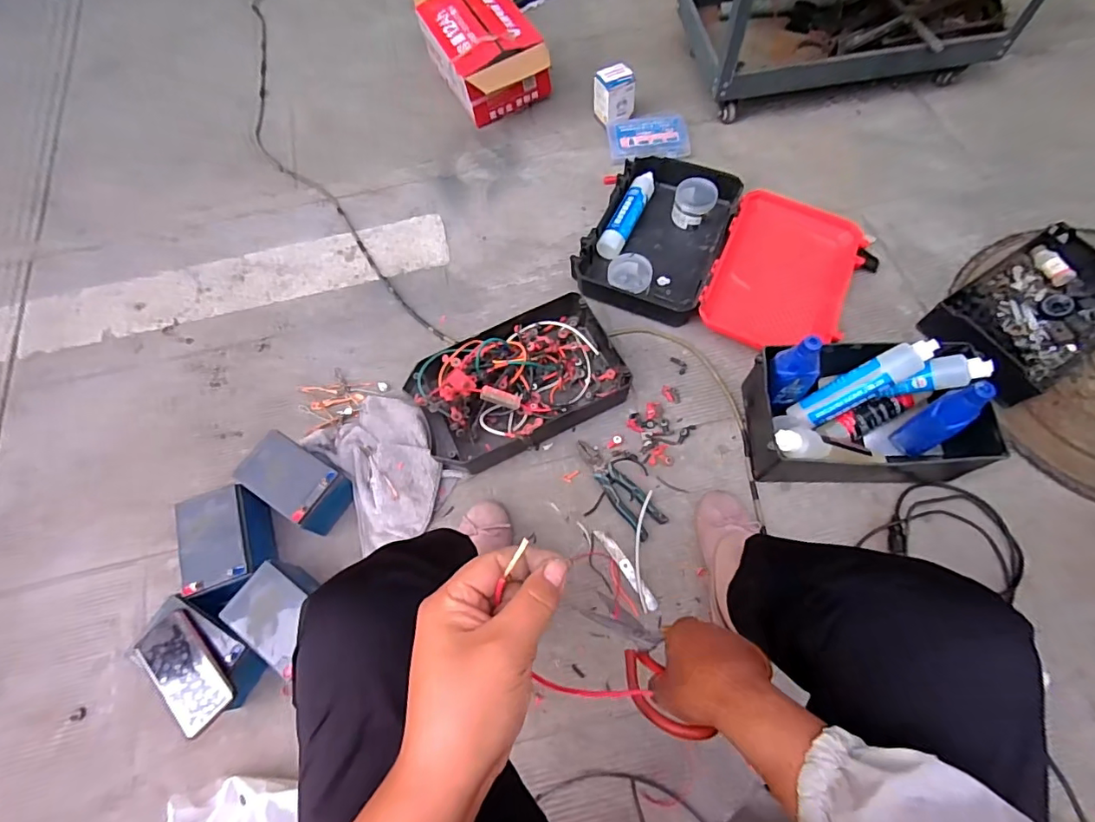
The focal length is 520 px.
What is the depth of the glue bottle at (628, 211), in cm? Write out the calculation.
Edges: (650, 172), (603, 258)
Physical size across the view ~ 20.6 cm
Size in the image = sqrt((650 - 603)**2 + (258 - 172)**2) = 98 px
Distance = focal length * physical size / size in the image = 520 * 20.6 / 98 = 109.3 cm
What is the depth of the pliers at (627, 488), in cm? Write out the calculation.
Edges: (582, 441), (657, 523)
Physical size across the view ~ 18.5 cm
Size in the image = sqrt((657 - 582)**2 + (523 - 441)**2) = 111 px
Distance = focal length * physical size / size in the image = 520 * 18.5 / 111 = 86.7 cm
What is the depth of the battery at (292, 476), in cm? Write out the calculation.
Edges: (250, 451), (341, 516)
Physical size across the view ~ 18.0 cm
Size in the image = sqrt((341 - 250)**2 + (516 - 451)**2) = 112 px
Distance = focal length * physical size / size in the image = 520 * 18.0 / 112 = 83.6 cm
